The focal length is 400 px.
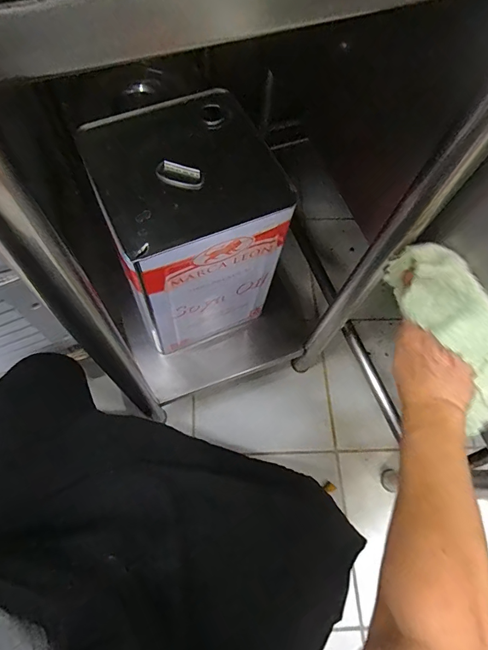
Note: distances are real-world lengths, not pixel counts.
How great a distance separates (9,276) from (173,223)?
0.213 m

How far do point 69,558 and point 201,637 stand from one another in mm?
159

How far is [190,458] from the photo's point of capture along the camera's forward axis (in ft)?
2.037

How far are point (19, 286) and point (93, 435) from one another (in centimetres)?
23.7

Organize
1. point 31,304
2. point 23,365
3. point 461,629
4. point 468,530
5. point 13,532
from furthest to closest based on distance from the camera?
point 23,365 → point 31,304 → point 13,532 → point 468,530 → point 461,629

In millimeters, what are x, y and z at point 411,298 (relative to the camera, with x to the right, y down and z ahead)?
(186, -30, 452)

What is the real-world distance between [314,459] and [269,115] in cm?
72.7

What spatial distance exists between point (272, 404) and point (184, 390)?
0.773 ft

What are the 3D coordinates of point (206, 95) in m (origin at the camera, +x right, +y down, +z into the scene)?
(-0.054, -0.333, 0.560)

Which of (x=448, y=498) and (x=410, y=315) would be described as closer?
(x=448, y=498)

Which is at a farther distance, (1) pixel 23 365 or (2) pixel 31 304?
(1) pixel 23 365

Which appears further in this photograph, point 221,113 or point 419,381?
point 221,113

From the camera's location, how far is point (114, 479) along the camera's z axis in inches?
20.56

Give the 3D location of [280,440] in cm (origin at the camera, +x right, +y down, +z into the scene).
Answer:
(7.8, 25.2, 89.1)

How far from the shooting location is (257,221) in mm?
499

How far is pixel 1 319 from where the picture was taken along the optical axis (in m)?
0.538

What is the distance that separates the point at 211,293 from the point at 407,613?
17.34 inches

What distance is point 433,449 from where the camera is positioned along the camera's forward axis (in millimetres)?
404

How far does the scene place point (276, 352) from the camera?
0.810 m

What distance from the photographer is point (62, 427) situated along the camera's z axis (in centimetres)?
59.8

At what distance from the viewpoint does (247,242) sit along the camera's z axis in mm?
525

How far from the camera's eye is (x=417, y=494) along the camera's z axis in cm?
37.4

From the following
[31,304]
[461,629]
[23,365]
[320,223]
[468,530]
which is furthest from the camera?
[320,223]
